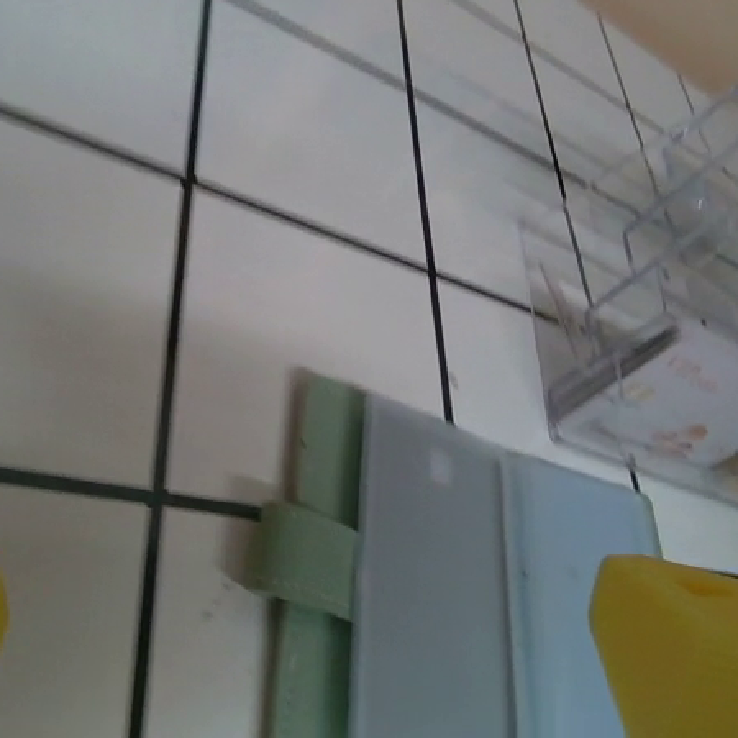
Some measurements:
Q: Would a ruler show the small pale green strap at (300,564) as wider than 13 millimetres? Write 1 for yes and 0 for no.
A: 1
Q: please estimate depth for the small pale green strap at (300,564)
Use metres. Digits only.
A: 0.157
